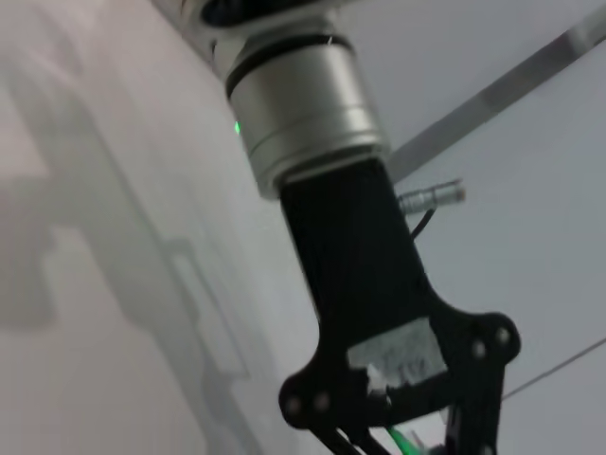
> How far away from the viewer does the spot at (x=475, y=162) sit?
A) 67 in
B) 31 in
B
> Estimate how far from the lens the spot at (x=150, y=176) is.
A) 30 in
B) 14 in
B
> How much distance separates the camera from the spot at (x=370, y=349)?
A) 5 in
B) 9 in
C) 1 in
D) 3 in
B
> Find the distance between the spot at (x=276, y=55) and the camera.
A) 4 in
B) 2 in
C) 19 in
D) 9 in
D
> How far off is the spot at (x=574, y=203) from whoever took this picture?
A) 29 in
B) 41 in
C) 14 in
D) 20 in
A
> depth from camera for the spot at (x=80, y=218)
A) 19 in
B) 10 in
B
